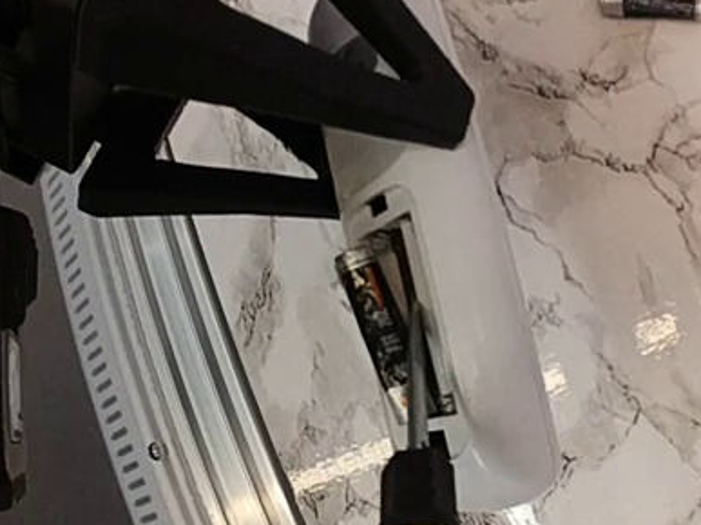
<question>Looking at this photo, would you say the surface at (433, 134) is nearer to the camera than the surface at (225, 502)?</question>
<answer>yes</answer>
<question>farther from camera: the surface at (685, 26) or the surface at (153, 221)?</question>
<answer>the surface at (153, 221)</answer>
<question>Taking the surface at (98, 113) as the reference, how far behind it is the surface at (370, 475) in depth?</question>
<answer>12.8 cm</answer>
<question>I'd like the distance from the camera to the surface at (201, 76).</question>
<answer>10.3 cm</answer>
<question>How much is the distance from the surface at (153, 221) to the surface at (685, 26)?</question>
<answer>28.8 cm</answer>
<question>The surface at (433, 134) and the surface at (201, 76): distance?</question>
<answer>4.9 cm</answer>
